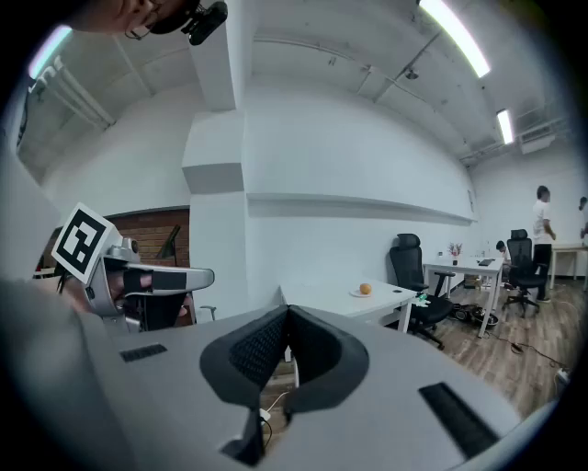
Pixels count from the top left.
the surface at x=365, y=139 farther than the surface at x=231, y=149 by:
0.439 metres
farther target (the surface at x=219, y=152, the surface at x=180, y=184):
the surface at x=180, y=184
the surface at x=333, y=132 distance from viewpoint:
1.118 metres
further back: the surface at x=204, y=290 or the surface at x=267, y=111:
the surface at x=267, y=111
